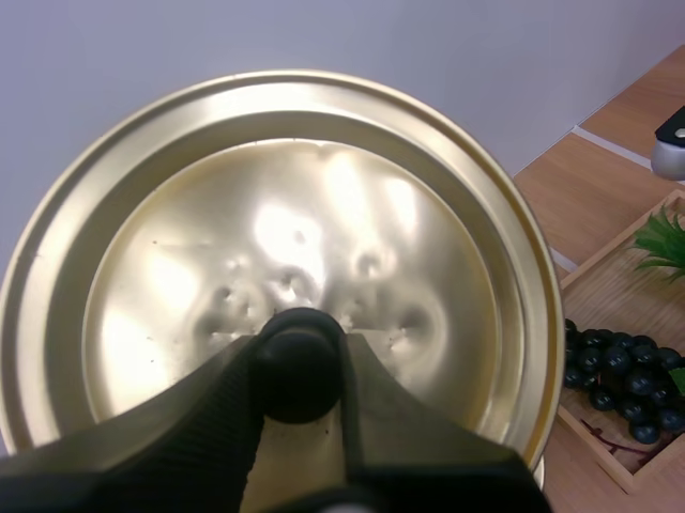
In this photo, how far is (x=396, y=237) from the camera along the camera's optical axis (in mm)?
163

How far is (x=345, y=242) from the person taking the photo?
0.162 metres

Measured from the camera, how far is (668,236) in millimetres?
372

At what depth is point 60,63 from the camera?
8.69 inches

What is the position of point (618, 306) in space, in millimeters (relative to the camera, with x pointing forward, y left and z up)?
(404, -262, -50)

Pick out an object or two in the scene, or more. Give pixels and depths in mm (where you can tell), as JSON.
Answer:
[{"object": "black knob", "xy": [294, 358]}, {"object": "lid", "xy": [269, 236], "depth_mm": 160}]

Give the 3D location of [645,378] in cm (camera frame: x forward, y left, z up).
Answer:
(31.5, -22.7, -9.5)

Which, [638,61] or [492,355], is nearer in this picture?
[492,355]

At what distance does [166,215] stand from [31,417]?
0.081m

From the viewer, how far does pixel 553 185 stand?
1.679 ft

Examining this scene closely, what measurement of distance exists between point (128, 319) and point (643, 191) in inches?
20.82

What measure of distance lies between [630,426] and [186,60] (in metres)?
0.424

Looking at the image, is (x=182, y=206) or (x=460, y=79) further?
(x=460, y=79)

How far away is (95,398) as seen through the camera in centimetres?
15.0

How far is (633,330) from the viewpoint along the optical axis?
387 mm

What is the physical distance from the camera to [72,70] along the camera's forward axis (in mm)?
225

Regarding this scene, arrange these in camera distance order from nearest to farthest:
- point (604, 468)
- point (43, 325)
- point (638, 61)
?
point (43, 325), point (604, 468), point (638, 61)
